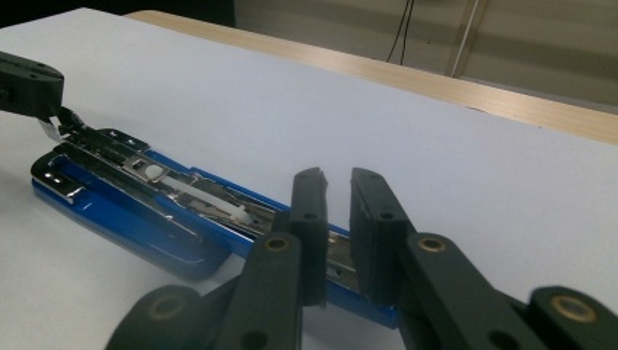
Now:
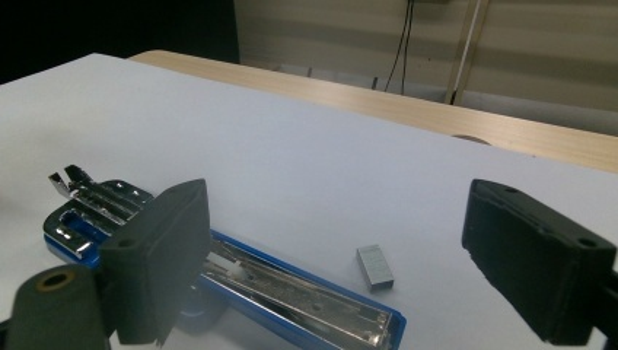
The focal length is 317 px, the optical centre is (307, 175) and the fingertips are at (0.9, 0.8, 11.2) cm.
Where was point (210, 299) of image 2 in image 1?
[210, 247]
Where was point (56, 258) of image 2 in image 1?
[43, 204]
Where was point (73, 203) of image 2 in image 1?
[64, 147]
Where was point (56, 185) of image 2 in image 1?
[44, 127]
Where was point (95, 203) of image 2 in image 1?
[88, 147]
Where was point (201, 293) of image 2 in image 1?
[202, 240]
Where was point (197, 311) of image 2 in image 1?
[196, 258]
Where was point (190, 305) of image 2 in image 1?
[188, 253]
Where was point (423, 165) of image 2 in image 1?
[426, 129]
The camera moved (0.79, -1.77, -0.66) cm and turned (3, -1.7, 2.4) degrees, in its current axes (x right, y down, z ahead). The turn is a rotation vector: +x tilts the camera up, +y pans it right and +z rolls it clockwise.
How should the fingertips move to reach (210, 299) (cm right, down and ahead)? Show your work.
Match in image 1: (210, 247)
Lens distortion: small
Corrected for the turn = (210, 247) rotated by (-3, 1.7, -2.4) degrees = (222, 268)
Shift in y = 268 - 299 = -31 px
Pixels from centre = 268 - 175 = 93 px
Depth = (focal length · move down - pixels from centre · move ahead) / shift = (317 · (-1.77) - 93 · (-0.66)) / (-31) = (-561.09 - (-61.38)) / (-31) = -499.71 / (-31) = 16.1 cm
Right of the camera = (x - centre x) · depth / focal length = (210 - 307) · 16.1 / 317 = -4.9 cm
Down from the camera = (y - centre y) · depth / focal length = (299 - 175) · 16.1 / 317 = 6.3 cm
Offset = (right, down, depth) - fingertips = (-4.9, 6.3, 16.1) - (0.9, 0.8, 11.2) = (-5.8, 5.5, 4.9) cm
Between the fingers? no
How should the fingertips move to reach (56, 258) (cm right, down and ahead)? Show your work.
Match in image 1: (43, 204)
Lens distortion: small
Corrected for the turn = (43, 204) rotated by (-3, 1.7, -2.4) degrees = (59, 231)
Shift in y = 231 - 258 = -27 px
Pixels from centre = 231 - 175 = 56 px
Depth = (focal length · move down - pixels from centre · move ahead) / shift = (317 · (-1.77) - 56 · (-0.66)) / (-27) = (-561.09 - (-36.96)) / (-27) = -524.13 / (-27) = 19.4 cm
Right of the camera ≈ -15.6 cm
Down from the camera ≈ 5.1 cm
Offset = (right, down, depth) - fingertips = (-15.6, 5.1, 19.4) - (0.9, 0.8, 11.2) = (-16.5, 4.3, 8.2) cm
Between the fingers? no
